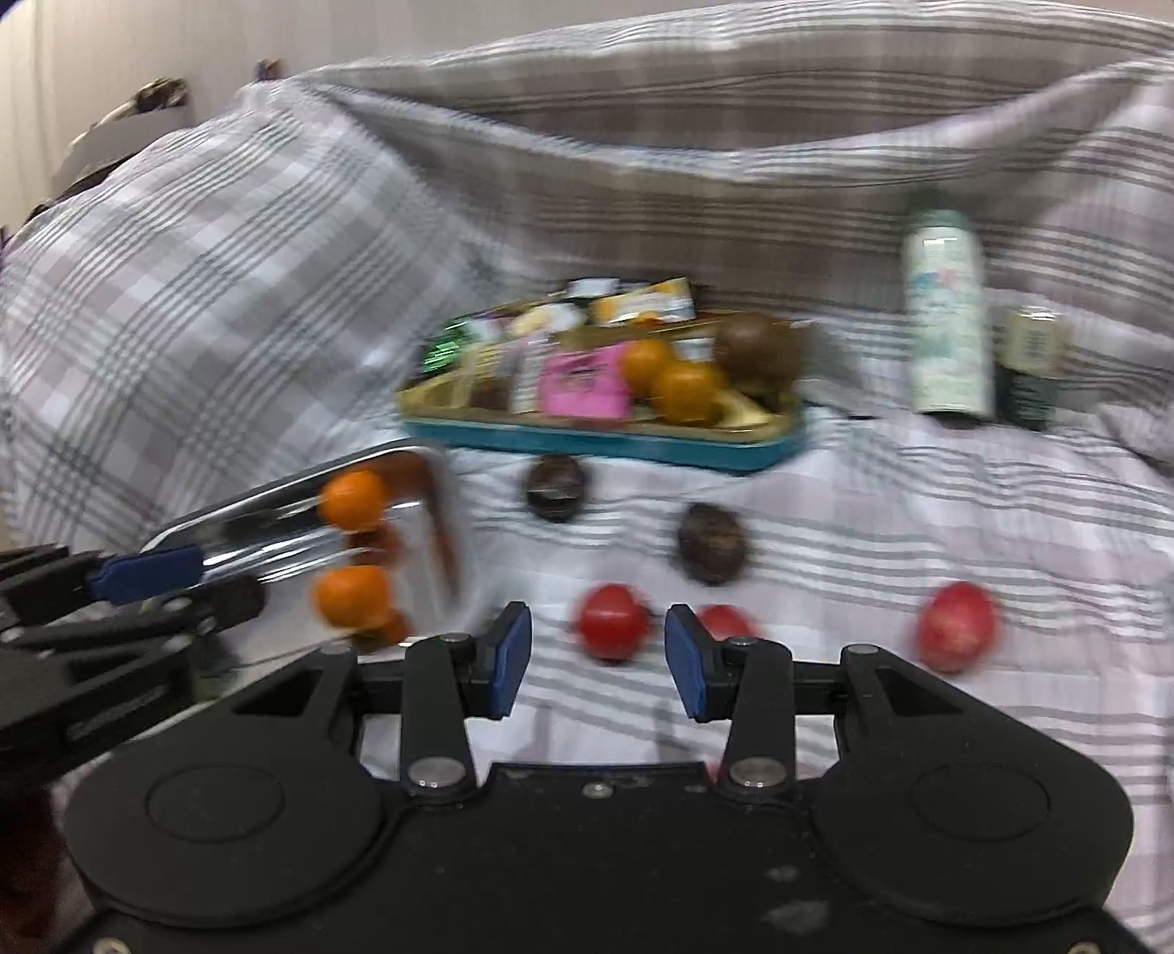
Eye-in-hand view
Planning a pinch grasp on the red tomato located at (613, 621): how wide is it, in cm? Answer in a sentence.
A gripper closing on the red tomato located at (613, 621) needs an opening of about 3.2 cm.
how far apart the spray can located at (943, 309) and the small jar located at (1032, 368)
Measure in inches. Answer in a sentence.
The real-world distance between the spray can located at (943, 309) and the small jar located at (1032, 368) is approximately 3.4 in.
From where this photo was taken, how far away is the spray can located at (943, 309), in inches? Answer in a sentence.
Relative to the camera, the spray can located at (943, 309) sits at a depth of 13.2 in.
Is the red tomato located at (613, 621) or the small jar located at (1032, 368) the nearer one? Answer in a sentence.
In this photo, of the red tomato located at (613, 621) and the small jar located at (1032, 368), the one closer to the camera is the red tomato.
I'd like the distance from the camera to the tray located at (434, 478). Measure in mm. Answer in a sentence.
Measured from the camera, the tray located at (434, 478) is 313 mm away.
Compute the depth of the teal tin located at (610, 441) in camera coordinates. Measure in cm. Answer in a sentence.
In camera coordinates, the teal tin located at (610, 441) has a depth of 34.5 cm.
